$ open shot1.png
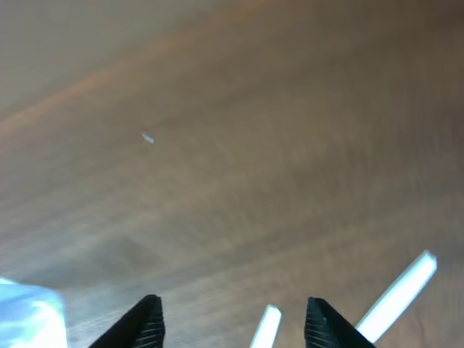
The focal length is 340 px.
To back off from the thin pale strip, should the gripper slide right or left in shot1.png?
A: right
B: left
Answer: B: left
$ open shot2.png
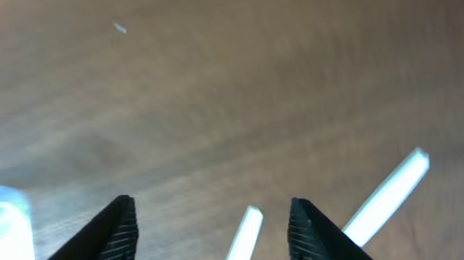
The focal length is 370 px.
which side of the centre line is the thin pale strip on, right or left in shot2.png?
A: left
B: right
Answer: B: right
